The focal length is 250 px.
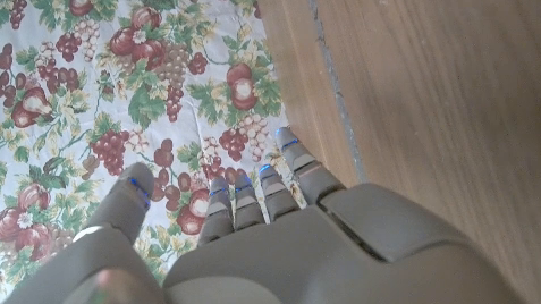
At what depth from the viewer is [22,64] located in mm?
504

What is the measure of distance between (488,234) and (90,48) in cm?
68.3

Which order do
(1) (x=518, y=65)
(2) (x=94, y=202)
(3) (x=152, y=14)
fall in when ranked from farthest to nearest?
1. (3) (x=152, y=14)
2. (2) (x=94, y=202)
3. (1) (x=518, y=65)

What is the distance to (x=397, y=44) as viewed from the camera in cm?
17.9

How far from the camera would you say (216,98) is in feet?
1.75

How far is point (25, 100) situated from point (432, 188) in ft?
2.35

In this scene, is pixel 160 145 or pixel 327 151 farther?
pixel 160 145

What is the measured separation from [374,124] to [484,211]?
9.8 centimetres

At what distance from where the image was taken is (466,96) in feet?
0.46

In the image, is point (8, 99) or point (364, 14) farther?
point (8, 99)

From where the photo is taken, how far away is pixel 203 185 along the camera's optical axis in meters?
0.50

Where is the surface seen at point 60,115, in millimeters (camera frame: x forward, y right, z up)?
(492, -448, 73)

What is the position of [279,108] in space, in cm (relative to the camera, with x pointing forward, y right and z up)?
(54.8, 1.6, 8.4)

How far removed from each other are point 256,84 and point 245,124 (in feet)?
0.27

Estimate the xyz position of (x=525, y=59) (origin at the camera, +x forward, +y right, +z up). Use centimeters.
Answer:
(11.3, 9.7, 3.2)

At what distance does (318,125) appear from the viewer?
0.36 meters

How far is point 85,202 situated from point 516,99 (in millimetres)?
600

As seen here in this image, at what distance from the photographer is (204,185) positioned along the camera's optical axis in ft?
1.64

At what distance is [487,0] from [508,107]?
0.04 m

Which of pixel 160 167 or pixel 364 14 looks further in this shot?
pixel 160 167

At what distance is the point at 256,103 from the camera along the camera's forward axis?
1.775 feet

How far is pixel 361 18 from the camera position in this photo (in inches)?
8.28

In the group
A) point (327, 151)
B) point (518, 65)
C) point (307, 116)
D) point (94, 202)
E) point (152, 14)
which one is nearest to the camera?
point (518, 65)
